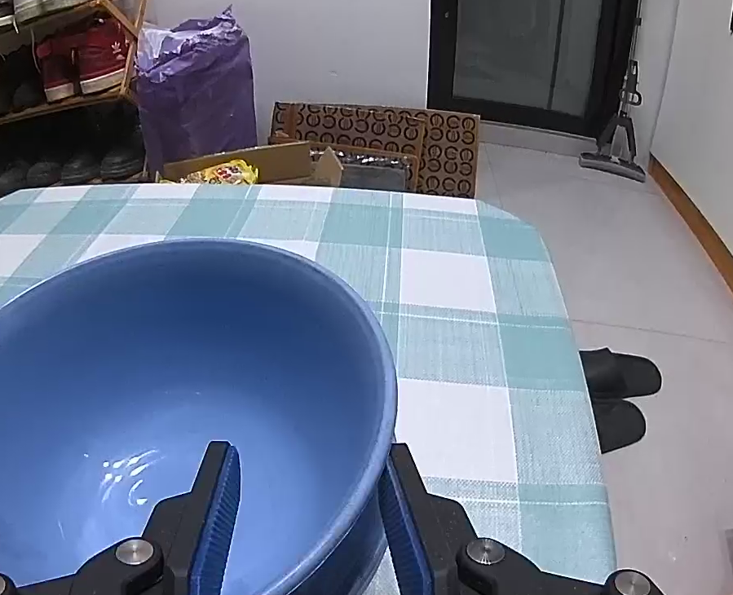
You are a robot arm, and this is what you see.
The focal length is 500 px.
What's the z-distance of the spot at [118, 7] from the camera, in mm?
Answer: 920 millimeters
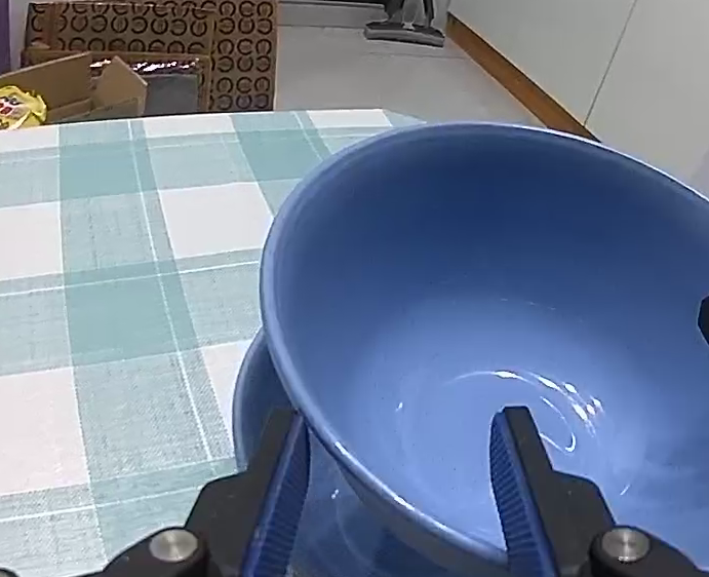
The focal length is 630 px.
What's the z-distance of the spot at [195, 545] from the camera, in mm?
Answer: 79 millimeters
